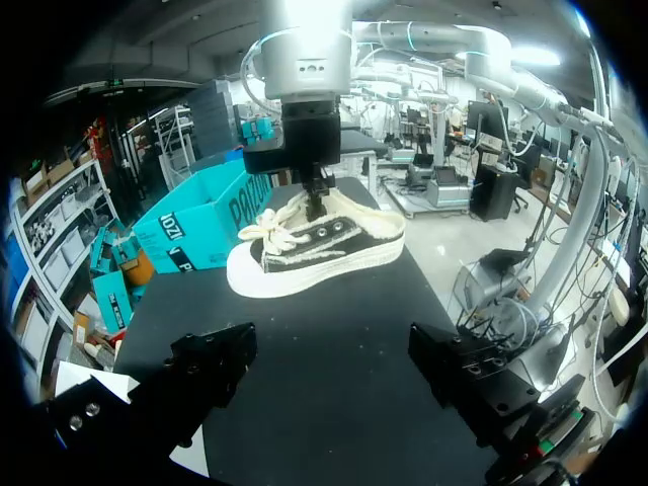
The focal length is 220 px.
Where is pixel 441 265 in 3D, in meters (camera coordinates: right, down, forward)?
(0.808, 0.130, 1.393)

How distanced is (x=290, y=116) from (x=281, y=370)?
12.73 inches

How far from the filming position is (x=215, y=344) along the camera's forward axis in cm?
7.6

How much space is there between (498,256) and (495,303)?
233 mm

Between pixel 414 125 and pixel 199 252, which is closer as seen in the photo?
pixel 199 252

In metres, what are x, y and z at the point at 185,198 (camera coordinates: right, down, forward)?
(-0.505, -0.172, 0.617)

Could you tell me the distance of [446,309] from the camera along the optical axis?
1.056 metres

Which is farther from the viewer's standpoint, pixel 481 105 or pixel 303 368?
pixel 481 105

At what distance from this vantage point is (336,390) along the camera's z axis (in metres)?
0.241

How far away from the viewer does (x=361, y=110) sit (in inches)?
117.43

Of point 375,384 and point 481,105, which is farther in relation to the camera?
point 481,105

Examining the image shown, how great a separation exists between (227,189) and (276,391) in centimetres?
39.3

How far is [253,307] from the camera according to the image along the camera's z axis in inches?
14.45

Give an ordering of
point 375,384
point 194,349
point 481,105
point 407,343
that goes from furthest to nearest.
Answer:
point 481,105 > point 407,343 > point 375,384 > point 194,349

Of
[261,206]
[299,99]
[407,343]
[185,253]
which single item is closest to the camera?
[299,99]

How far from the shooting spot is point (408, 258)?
1.460 ft

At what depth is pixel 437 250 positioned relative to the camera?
152.6 centimetres

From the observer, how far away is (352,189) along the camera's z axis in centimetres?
78.2

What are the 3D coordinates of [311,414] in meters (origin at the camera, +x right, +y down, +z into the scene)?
(-0.023, 0.214, 0.213)

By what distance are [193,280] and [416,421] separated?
517mm

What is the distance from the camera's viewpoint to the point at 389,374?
0.826ft

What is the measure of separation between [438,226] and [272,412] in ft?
6.409

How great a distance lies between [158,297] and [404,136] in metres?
3.639
